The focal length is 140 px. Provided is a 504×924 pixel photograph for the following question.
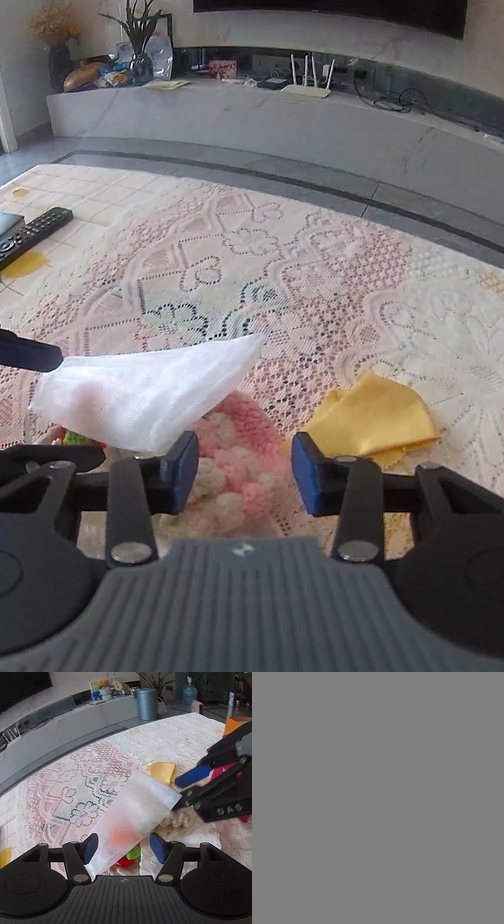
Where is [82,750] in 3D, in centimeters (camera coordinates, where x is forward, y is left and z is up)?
(42.2, 13.6, 14.9)

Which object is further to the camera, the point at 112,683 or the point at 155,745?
the point at 112,683

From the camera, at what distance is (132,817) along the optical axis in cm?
17.0

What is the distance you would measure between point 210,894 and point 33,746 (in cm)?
163.0

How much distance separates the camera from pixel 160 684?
1.491 metres

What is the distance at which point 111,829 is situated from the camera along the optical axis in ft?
0.585

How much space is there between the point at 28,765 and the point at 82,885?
164.6 cm

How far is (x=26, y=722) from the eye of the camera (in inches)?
45.95

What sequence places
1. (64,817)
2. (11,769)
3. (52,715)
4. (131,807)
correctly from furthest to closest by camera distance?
1. (52,715)
2. (11,769)
3. (64,817)
4. (131,807)

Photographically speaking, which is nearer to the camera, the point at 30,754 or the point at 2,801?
the point at 2,801

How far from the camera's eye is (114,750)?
0.395m

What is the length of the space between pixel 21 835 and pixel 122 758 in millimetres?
307

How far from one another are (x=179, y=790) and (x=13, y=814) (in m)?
0.402

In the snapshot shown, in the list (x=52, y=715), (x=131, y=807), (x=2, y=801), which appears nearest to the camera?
(x=131, y=807)

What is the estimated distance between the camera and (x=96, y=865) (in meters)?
0.168

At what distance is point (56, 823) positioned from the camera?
25.5 centimetres

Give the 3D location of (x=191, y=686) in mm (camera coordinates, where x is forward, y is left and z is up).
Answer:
(1694, -1109, 1894)

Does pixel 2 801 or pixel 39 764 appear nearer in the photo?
pixel 2 801

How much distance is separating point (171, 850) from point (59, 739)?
5.202ft

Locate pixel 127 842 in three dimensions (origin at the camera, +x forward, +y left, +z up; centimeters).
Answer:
(16.0, -0.2, -5.1)

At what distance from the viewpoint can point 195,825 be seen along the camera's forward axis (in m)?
0.181

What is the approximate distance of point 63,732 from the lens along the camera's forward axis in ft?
4.274

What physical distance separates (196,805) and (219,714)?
2.562 meters
